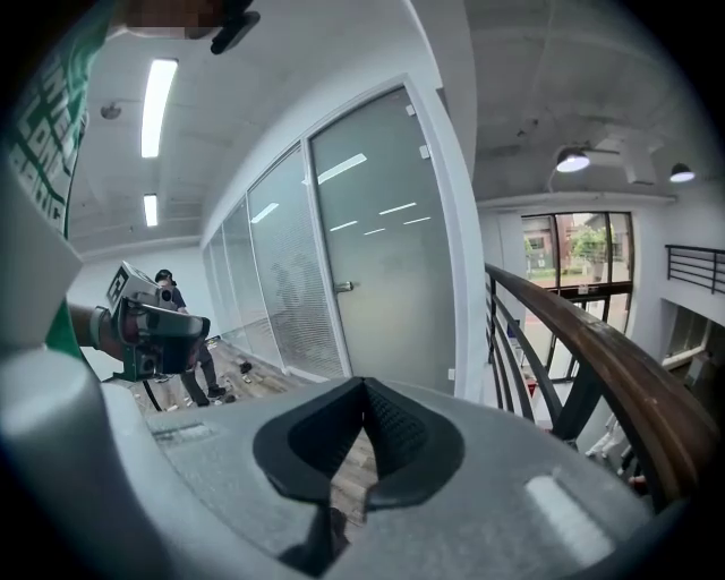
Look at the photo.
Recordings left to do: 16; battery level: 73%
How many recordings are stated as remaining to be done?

16 recordings

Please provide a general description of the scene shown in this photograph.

The photograph shows an upper-level walkway in a bright interior with white walls, a row of frosted glass panels and a door. A railing with a wooden top overlooks a lower area with large windows, and a person in a dark cap stands further along the walkway. Dark gripper jaws occupy the foreground, and another hand-held device is visible at the left.

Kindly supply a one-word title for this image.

Walkway

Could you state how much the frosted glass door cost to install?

The installation cost of the door cannot be determined from the photograph.

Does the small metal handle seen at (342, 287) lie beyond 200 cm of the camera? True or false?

false

